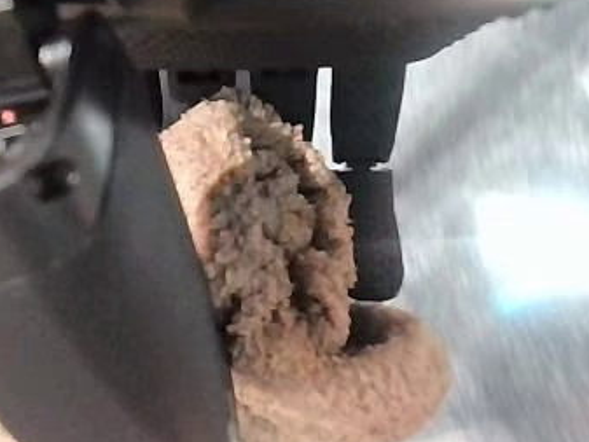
<question>How far is it from the point at (123,308) over to the point at (49,428) (m)?</question>
<answer>0.02 metres</answer>
<question>At what distance from the camera does the point at (243,116) appear (m)?</question>
<answer>0.09 metres</answer>
<question>What's the depth of the point at (345,271) in this frame (m)?</question>
<answer>0.09 metres</answer>
